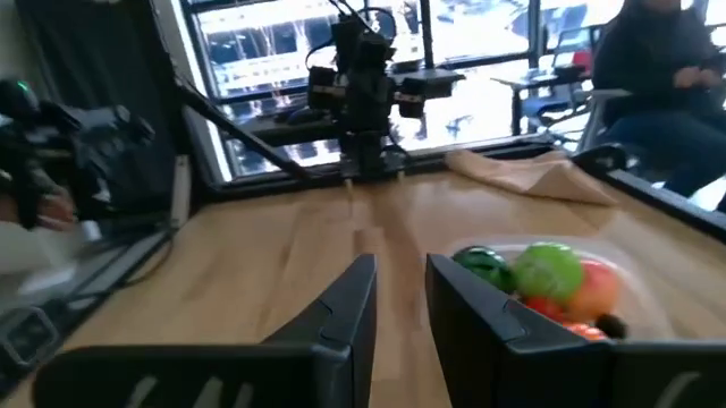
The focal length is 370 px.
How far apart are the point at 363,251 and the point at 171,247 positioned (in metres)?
0.340

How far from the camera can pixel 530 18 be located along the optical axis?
319.5 centimetres

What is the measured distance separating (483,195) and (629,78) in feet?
5.032

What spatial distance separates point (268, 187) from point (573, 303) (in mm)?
664

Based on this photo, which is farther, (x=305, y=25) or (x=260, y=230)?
(x=305, y=25)

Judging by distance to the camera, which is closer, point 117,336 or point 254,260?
point 117,336

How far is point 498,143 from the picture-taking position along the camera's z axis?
0.851 m

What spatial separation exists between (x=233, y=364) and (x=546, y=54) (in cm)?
390.5

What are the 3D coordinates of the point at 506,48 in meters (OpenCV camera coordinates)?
(1.240, -1.427, 3.289)

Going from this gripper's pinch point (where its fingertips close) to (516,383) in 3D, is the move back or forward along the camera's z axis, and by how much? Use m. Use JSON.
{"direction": "back", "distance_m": 0.055}

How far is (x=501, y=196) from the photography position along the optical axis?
634 millimetres

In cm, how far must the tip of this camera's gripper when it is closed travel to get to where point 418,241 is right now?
41.7

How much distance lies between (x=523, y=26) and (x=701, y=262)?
11.250 ft

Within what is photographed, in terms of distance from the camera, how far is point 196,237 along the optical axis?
2.133 ft

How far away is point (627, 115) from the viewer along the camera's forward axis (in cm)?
169.9

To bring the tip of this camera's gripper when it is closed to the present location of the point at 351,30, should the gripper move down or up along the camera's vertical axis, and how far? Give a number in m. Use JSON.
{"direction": "up", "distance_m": 0.302}

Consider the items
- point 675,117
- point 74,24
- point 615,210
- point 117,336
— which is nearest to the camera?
point 117,336

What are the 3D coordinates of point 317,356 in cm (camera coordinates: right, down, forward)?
(-0.5, 1.4, 3.5)

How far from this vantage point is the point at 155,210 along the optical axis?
2.702ft

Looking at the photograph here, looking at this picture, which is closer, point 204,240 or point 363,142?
point 204,240

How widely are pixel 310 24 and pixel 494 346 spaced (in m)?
3.423

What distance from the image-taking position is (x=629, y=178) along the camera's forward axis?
60.1cm

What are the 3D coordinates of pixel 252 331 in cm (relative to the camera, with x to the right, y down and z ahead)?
(-12.1, 13.0, 37.9)

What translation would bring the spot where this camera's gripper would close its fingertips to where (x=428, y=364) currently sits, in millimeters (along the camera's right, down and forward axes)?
(39, 113, 196)

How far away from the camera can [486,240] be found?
0.499 metres

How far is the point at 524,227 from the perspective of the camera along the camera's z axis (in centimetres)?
52.2

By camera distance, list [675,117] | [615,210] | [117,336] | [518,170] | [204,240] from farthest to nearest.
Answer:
[675,117], [518,170], [204,240], [615,210], [117,336]
